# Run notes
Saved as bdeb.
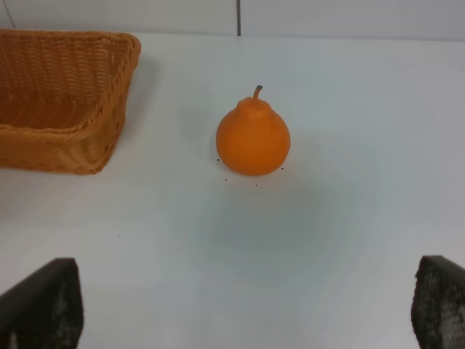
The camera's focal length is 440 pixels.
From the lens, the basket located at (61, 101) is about 610 millimeters away.
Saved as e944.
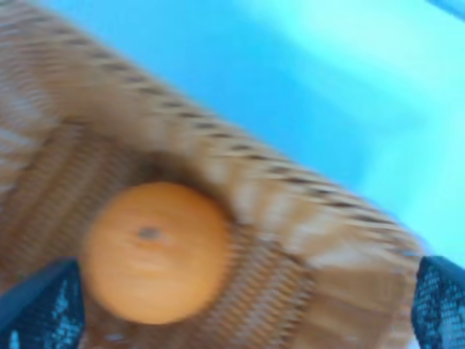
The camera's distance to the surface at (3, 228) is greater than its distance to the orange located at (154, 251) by 70 millimeters.
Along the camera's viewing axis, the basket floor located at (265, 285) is 315 millimeters out.
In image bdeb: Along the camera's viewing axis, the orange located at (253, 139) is 468 millimeters out.
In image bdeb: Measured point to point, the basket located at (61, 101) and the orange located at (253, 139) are 299 millimeters apart.
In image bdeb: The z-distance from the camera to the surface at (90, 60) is 574 millimeters.
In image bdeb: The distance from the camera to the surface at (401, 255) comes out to 435 millimeters.
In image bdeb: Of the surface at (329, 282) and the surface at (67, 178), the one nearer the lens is the surface at (329, 282).
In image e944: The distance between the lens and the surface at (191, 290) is 259 millimeters.
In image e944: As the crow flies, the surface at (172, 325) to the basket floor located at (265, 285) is 71 millimeters.
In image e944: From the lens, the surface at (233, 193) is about 292 millimeters away.
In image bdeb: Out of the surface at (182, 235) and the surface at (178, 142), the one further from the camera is the surface at (178, 142).
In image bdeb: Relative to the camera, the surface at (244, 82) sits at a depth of 633 millimeters.
